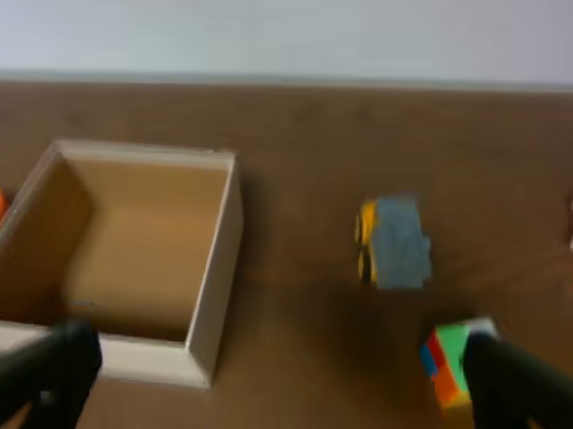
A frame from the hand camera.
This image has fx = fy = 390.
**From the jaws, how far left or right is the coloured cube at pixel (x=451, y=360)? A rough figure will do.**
right 14 cm

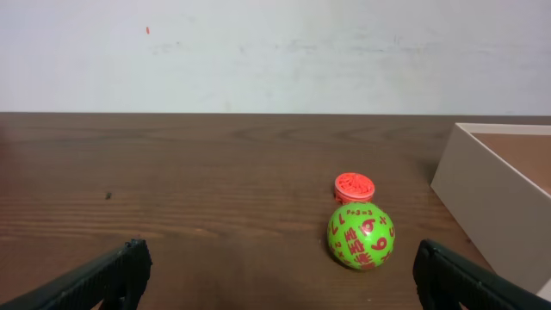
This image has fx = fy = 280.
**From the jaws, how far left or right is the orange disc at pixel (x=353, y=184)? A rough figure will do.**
right 10 cm

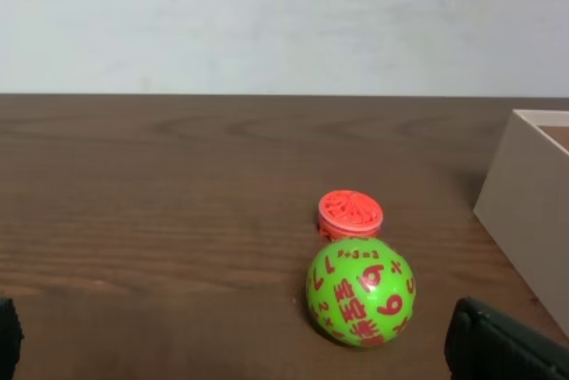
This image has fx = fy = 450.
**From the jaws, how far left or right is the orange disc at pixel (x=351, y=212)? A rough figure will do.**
right 10 cm

